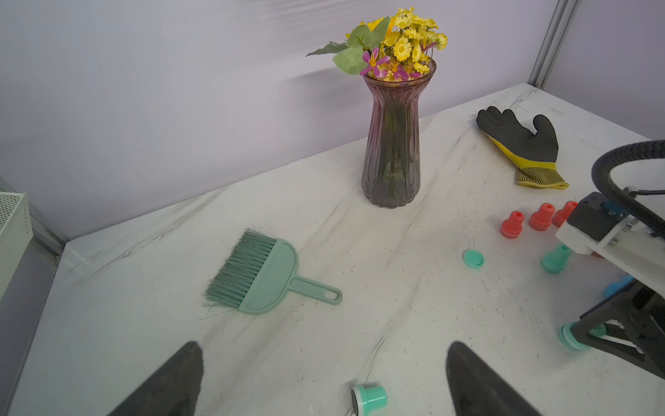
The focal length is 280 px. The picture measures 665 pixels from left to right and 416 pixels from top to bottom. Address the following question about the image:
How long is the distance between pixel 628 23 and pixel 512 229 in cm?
53.0

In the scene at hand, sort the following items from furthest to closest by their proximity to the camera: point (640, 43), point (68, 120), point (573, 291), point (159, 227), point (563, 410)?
point (640, 43)
point (159, 227)
point (68, 120)
point (573, 291)
point (563, 410)

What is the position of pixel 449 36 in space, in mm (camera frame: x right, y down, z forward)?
(250, -346, 592)

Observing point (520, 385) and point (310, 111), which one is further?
point (310, 111)

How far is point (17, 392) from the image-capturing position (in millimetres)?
353

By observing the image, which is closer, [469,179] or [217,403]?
[217,403]

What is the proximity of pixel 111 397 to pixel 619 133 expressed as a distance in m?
0.95

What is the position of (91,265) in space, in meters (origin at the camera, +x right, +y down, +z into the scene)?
(-0.416, 0.093, 0.475)

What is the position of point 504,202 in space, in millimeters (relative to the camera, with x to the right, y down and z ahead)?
(294, -9, 480)

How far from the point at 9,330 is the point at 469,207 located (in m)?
0.72

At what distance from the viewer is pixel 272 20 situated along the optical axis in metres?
0.45

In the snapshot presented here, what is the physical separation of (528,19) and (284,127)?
616 mm

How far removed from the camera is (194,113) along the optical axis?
1.611 feet

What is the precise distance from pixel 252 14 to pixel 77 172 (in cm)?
39.9

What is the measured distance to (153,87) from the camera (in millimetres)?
442

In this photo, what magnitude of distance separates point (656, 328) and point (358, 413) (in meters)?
0.27

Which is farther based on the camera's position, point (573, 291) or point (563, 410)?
point (573, 291)

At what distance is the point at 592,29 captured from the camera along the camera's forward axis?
62.6 cm

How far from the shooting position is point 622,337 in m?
0.29

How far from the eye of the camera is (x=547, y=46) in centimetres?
70.3

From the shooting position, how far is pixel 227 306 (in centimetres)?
40.0

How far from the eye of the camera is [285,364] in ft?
1.13

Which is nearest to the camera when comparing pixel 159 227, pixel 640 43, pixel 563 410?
pixel 563 410
